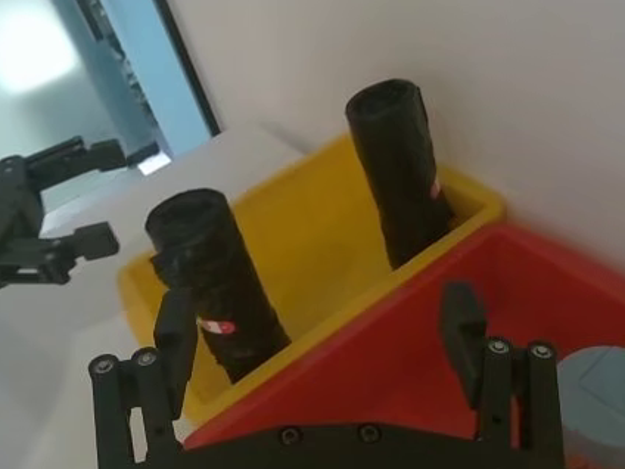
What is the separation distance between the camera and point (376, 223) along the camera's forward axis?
0.514 meters

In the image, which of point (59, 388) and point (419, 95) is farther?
point (59, 388)

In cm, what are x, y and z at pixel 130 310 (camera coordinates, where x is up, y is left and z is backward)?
(-5.4, 12.9, -41.2)

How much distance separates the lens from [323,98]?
1.841 feet

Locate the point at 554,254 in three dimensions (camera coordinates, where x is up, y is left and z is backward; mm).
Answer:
(-11, -141, -343)

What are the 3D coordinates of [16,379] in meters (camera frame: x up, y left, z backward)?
(-0.124, 0.252, -0.493)

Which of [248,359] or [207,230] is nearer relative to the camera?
[207,230]

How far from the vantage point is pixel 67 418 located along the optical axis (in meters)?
0.447

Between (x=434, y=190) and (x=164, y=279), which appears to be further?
(x=434, y=190)

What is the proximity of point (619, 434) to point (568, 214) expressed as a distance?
0.492 ft

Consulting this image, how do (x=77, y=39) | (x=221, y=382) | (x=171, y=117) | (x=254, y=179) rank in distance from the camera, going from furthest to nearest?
(x=77, y=39), (x=171, y=117), (x=254, y=179), (x=221, y=382)

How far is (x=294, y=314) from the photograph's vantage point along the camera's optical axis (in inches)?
18.40

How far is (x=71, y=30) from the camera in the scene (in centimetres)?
184.9

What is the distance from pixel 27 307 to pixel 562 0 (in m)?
0.524

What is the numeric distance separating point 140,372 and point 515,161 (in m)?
0.294

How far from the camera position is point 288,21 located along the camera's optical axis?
0.536 m

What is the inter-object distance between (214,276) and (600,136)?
0.216 meters

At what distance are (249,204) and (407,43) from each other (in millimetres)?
181

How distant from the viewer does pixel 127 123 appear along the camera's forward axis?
2.127 meters

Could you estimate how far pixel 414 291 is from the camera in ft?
1.158

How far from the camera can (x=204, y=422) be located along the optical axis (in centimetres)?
32.0

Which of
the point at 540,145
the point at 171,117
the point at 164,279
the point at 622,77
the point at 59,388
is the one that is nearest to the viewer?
the point at 622,77

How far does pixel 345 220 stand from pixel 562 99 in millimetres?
246
